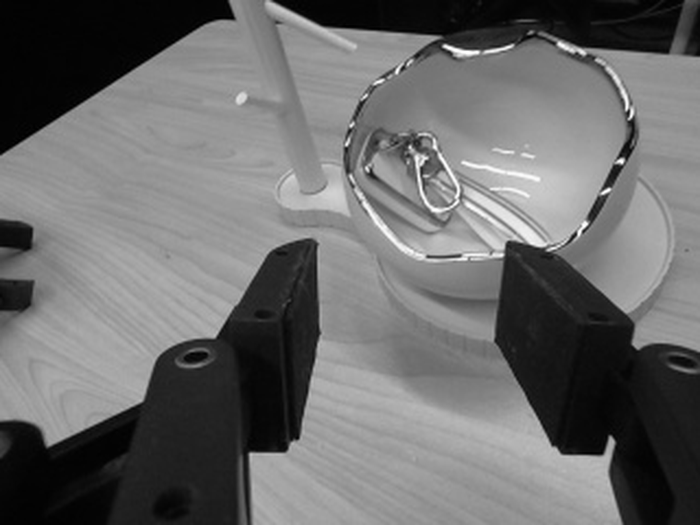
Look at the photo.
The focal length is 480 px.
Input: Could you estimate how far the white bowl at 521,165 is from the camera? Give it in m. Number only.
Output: 0.258
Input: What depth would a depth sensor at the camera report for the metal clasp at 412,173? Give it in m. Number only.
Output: 0.255
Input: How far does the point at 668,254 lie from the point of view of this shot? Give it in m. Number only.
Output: 0.237
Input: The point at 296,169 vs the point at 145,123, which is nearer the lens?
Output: point at 296,169
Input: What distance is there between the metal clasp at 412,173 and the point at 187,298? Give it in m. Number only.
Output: 0.172
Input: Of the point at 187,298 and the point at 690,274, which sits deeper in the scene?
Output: point at 187,298
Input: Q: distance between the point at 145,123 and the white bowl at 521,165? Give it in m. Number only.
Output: 0.414
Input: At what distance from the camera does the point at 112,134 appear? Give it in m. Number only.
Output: 0.517
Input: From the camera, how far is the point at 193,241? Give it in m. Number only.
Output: 0.361
